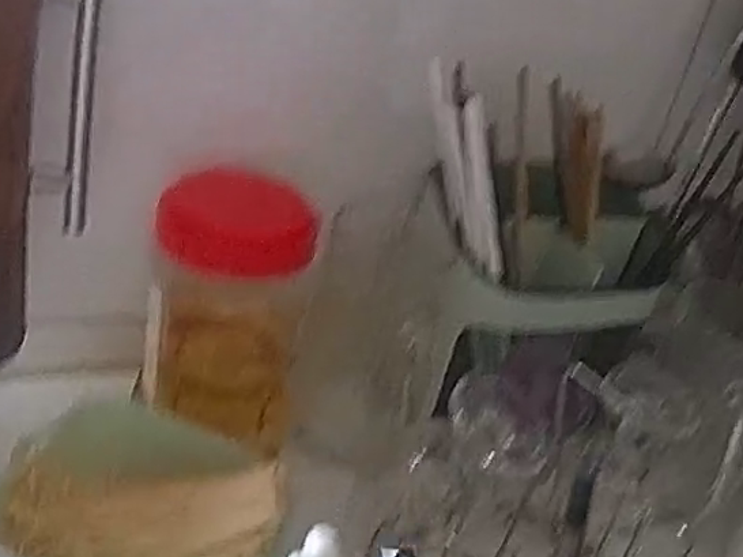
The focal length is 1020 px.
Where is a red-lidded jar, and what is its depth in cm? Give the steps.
Location: (236, 232)
Endpoints: (153, 295), (299, 319)
Size in pixels = √((299 - 153)² + (319 - 295)²) = 148 px
Physical size ≈ 8.7 cm
Depth = focal length · physical size / size in pixels = 1020 · 8.7 / 148 = 60.0 cm
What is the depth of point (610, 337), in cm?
68.7
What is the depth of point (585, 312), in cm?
65.3
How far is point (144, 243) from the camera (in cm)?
63.4
